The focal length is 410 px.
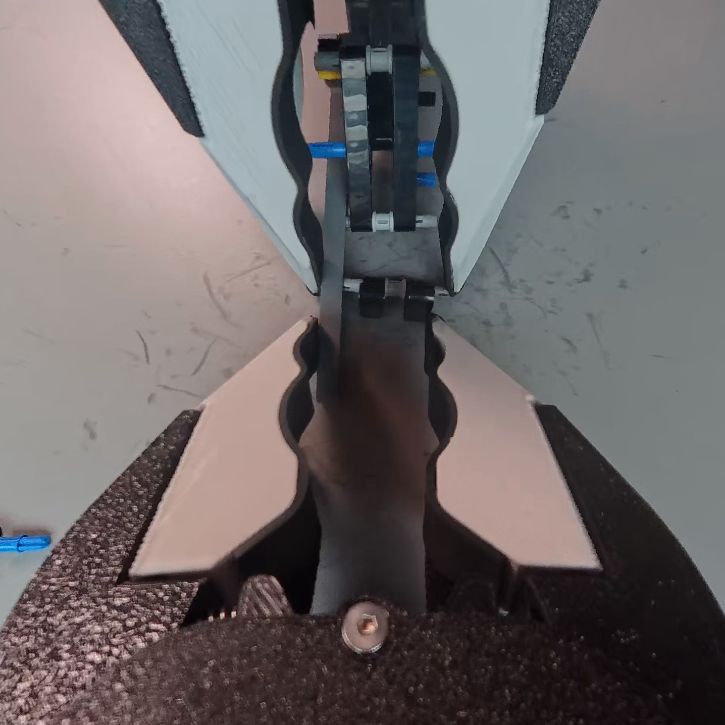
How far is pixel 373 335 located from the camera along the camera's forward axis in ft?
0.509

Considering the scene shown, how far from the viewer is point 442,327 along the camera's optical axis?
12.7 cm

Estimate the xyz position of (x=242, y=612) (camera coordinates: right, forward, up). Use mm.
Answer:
(-17, 58, -35)

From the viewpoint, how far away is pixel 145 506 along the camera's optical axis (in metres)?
0.073

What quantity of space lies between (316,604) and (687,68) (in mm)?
260

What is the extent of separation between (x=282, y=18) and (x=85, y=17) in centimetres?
19.3

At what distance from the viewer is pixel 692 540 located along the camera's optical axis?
5.06 inches

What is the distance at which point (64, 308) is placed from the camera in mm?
169

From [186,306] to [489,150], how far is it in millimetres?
124

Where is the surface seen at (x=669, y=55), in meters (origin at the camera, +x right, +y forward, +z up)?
(0.134, 0.171, 0.133)

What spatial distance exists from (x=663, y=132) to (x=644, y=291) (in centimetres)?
7.2

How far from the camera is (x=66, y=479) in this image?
15.3cm

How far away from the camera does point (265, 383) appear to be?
0.103m

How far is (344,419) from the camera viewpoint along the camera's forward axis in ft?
0.489

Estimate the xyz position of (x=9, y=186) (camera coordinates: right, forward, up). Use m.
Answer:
(-0.152, 0.185, 0.076)

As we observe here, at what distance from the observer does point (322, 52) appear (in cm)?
12.7

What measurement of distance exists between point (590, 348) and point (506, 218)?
0.200 feet
